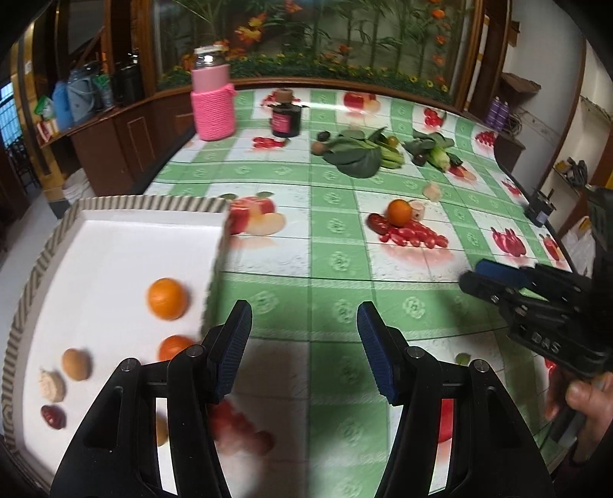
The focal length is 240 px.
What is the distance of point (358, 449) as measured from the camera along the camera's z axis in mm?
117

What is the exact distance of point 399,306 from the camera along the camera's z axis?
19.7 cm

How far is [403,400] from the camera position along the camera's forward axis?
0.207 feet

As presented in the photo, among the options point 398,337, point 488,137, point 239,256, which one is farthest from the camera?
point 488,137

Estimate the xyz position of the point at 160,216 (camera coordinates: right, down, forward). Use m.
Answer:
(-0.156, -0.037, 0.223)

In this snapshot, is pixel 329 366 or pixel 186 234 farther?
pixel 186 234

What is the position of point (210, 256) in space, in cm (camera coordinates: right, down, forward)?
(-8.9, 0.6, 21.4)

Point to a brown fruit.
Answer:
(77, 364)

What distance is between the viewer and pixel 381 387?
75 millimetres

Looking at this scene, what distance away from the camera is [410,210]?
0.805ft

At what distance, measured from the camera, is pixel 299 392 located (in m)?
0.145

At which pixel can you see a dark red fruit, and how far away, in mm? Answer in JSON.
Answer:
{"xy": [376, 223], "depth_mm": 247}

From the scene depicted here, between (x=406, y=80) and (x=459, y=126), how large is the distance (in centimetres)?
83.7

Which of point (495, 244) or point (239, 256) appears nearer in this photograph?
point (239, 256)

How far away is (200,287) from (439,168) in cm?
44.5

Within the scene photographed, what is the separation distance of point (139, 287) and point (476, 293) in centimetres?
28.9

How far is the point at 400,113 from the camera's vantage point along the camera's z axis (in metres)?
0.473

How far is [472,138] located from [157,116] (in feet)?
4.779

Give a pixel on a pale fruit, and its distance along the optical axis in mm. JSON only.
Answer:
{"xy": [418, 210], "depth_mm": 258}

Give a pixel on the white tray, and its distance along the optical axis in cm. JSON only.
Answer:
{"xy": [115, 226], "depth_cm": 21.8}

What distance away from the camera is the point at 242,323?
0.102 metres
